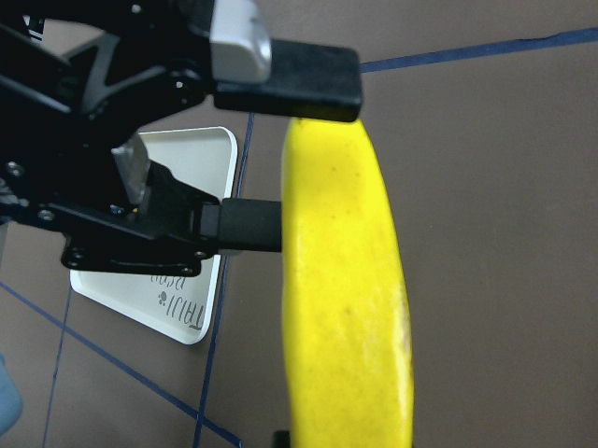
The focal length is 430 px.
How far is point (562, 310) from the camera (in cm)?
28.6
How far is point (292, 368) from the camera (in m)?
0.11
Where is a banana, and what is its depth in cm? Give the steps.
Location: (346, 308)
Edge pixels: (284, 287), (403, 280)
Size in the image = √((403 - 284)² + (287 - 280)²) = 119 px
Real size ≈ 3.3 cm
Distance = focal length × real size / size in the image = 430 × 3.3 / 119 = 11.9 cm
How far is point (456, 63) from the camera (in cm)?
35.5
